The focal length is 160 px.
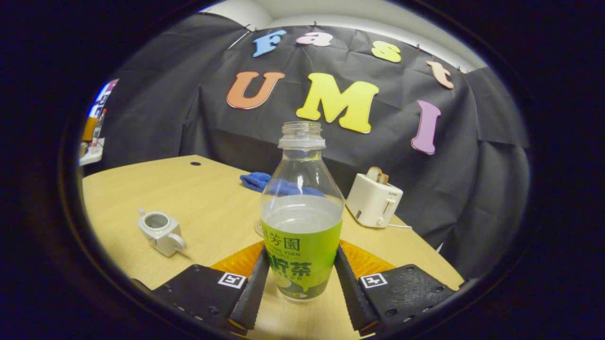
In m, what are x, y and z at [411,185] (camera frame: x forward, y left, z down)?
(0.600, -0.521, 0.065)

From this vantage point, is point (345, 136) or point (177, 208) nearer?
point (177, 208)

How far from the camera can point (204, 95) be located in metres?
0.759

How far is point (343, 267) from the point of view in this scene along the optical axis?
8.6 centimetres

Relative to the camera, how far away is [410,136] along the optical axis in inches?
22.13

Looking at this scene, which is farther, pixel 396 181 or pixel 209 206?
pixel 396 181

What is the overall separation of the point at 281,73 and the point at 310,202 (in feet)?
3.037

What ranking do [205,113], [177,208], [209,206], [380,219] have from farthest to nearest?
1. [205,113]
2. [380,219]
3. [209,206]
4. [177,208]

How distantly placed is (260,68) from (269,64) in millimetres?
61

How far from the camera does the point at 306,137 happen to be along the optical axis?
95mm

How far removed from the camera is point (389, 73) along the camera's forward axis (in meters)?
0.563

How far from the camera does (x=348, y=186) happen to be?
2.236ft

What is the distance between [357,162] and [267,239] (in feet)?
2.052

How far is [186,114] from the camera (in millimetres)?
776

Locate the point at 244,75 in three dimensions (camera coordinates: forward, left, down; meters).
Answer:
(0.725, 0.382, -0.715)

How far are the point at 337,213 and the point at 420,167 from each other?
72.5 centimetres

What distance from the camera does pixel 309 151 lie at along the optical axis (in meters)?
0.096

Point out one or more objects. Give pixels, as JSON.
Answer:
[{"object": "open teapot", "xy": [160, 231]}, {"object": "water bottle", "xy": [302, 222]}]
